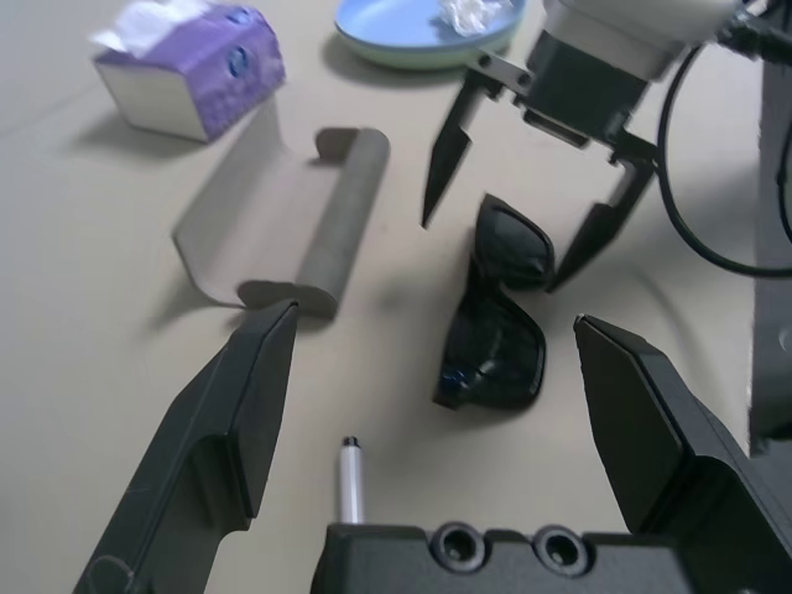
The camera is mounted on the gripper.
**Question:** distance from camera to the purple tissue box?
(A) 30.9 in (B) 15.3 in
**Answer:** B

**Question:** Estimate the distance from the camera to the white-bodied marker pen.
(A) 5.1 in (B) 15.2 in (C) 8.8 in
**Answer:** C

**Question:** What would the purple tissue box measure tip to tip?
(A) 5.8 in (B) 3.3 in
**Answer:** A

